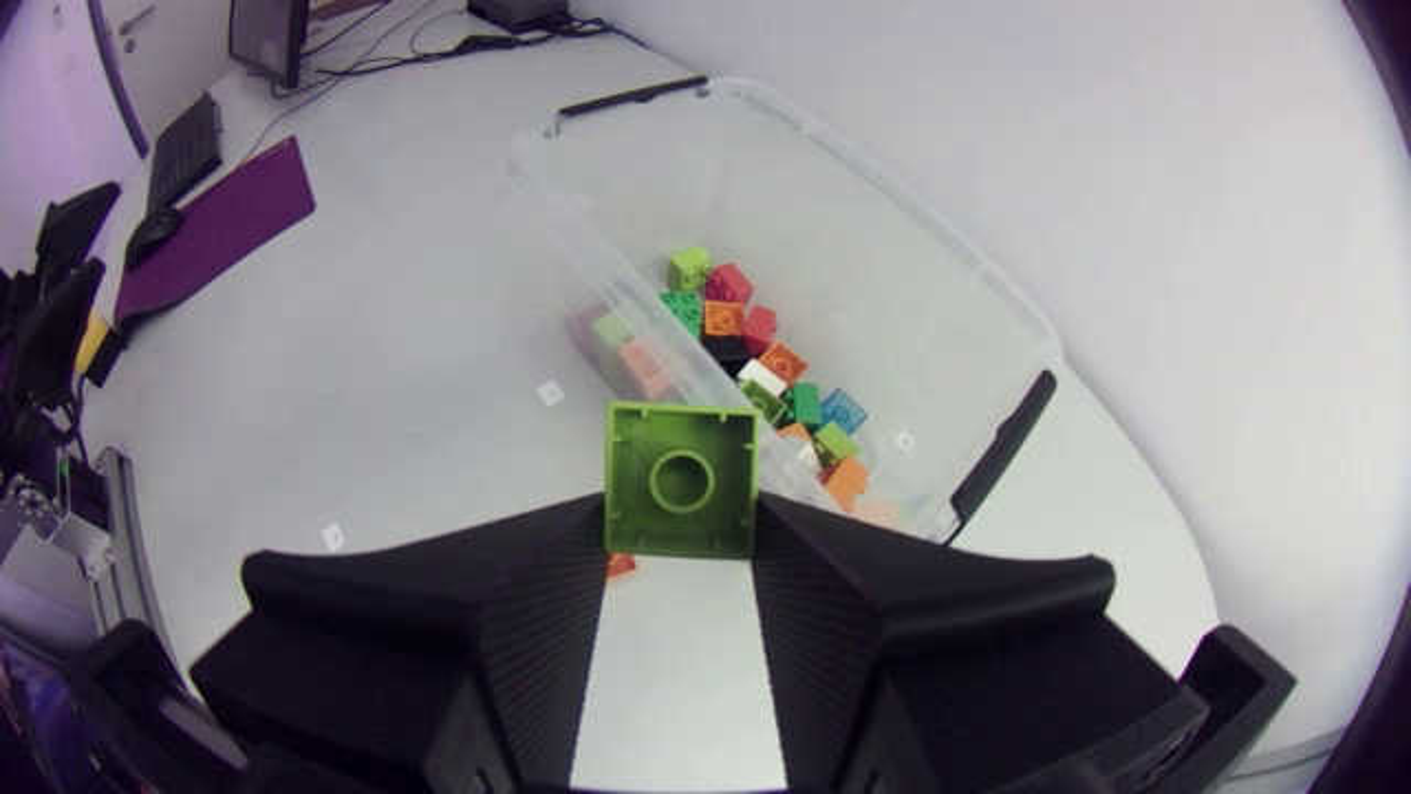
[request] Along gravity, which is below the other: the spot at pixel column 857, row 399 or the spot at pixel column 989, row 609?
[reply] The spot at pixel column 857, row 399 is lower.
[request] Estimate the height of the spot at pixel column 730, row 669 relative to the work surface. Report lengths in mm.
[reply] It's 0 mm up.
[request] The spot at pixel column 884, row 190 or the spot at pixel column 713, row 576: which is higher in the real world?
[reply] It's the spot at pixel column 884, row 190.
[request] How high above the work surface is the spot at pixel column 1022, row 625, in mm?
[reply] Its height is 285 mm.
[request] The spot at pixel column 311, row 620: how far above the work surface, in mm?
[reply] Its height is 277 mm.
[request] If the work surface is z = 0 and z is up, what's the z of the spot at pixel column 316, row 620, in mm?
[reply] It's 278 mm up.
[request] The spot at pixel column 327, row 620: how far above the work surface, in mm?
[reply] Its height is 278 mm.
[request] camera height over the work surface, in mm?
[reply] It's 326 mm up.
